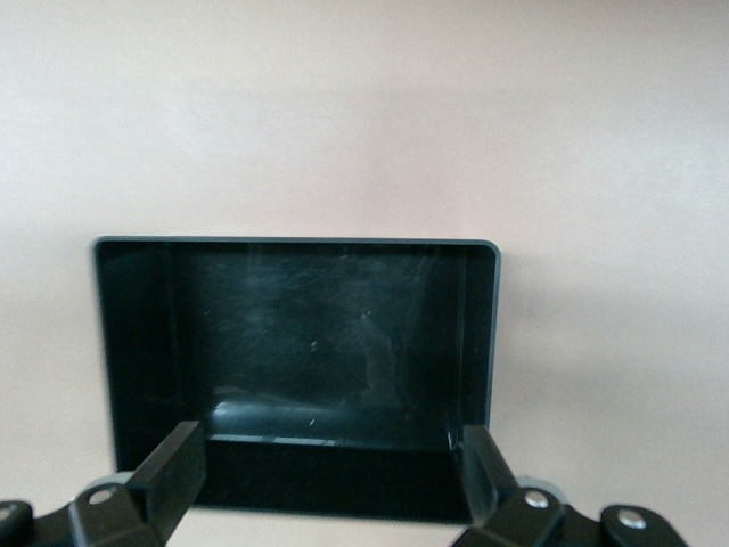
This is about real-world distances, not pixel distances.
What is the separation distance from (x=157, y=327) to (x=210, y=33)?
28.5cm

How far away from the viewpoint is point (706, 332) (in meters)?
0.419

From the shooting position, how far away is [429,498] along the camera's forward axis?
398 millimetres

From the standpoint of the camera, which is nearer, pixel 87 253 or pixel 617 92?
pixel 617 92

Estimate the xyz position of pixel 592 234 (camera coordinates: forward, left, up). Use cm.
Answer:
(41.3, -21.2, 3.9)

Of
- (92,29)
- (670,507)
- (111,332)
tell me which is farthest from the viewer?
(670,507)

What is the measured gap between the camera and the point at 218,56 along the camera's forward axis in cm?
41.3

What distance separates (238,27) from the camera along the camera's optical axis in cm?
40.8

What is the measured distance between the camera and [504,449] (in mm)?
451

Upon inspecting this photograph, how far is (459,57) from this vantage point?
0.398 meters

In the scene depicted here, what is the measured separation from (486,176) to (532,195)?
4.6 cm

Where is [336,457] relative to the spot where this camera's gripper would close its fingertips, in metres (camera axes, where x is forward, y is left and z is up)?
(0.274, 0.020, -0.122)

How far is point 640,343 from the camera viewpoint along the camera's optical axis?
0.425m

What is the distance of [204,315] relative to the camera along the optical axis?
444 mm

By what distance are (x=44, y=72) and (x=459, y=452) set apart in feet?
1.820

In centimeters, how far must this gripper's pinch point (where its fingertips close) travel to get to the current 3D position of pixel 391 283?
26.8

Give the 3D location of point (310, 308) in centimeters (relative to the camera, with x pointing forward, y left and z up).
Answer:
(43.5, 5.6, -3.2)

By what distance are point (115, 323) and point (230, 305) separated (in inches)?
4.01

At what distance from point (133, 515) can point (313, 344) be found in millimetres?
339

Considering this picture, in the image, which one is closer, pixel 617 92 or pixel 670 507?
pixel 617 92

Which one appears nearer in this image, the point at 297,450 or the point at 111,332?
the point at 111,332

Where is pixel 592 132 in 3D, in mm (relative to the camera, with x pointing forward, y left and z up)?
(399, -206, 130)

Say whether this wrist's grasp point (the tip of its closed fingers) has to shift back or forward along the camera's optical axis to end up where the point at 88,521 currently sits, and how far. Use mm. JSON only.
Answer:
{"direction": "back", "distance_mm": 66}

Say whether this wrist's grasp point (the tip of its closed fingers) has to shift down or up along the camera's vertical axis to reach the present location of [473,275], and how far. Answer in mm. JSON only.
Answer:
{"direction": "up", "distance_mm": 60}

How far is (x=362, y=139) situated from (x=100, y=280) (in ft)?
0.863

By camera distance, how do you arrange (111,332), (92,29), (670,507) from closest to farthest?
(111,332), (92,29), (670,507)

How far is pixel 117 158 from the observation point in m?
0.435
